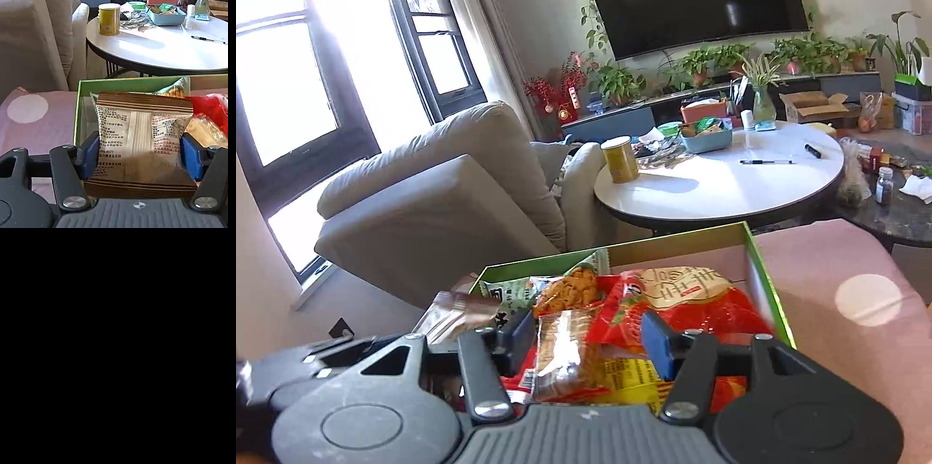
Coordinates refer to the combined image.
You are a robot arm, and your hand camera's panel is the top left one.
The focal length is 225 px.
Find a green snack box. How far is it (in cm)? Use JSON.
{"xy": [127, 83], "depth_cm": 27.5}
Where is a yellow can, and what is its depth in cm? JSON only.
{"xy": [109, 19], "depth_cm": 84.0}
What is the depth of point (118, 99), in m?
0.157
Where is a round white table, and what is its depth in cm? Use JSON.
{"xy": [169, 49], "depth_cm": 78.4}
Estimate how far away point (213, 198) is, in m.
0.060
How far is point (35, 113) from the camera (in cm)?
31.3
